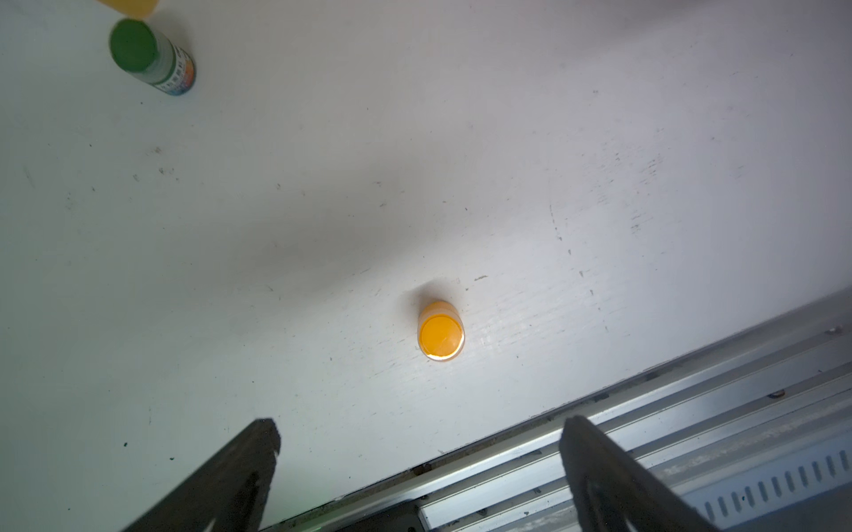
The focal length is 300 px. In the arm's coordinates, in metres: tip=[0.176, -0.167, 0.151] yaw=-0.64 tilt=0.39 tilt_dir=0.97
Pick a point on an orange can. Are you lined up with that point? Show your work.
Orange can: pixel (439, 331)
Spot straight below the gripper: (423, 327)
Offset right in the image ≈ 0.011 m
Offset up in the image ≈ -0.003 m
Image right, in the arm's axes = (cos(yaw), sin(yaw)) = (cos(-0.64), sin(-0.64)) = (0.802, -0.597)
Image up, in the arm's axes = (-sin(yaw), cos(yaw)) = (0.597, 0.802)
Move = offset right × image right + offset up × image up = 0.011 × (0.802, -0.597) + (-0.003) × (0.597, 0.802) = (0.007, -0.009) m
Goal = tip + move = (0.176, -0.167) + (0.007, -0.009) = (0.183, -0.176) m
Length of the move = √(0.007² + (-0.009)²) = 0.011 m
Lined up (within 0.02 m)? 0.011 < 0.02, so yes
